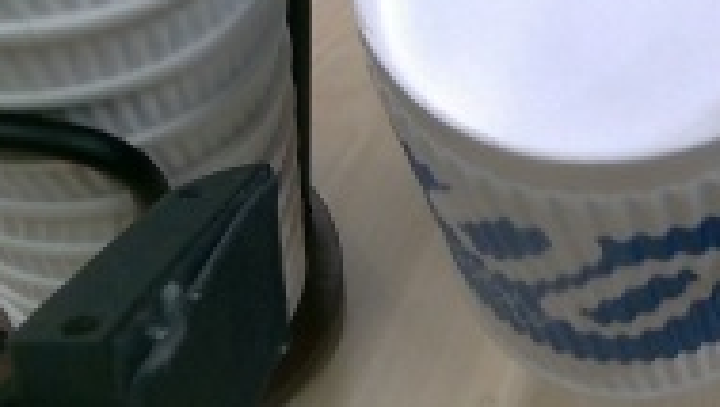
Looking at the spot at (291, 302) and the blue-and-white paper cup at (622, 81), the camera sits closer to the blue-and-white paper cup at (622, 81).
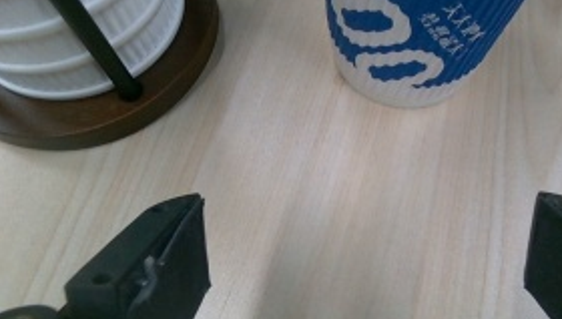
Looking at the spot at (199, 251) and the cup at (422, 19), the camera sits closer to the spot at (199, 251).
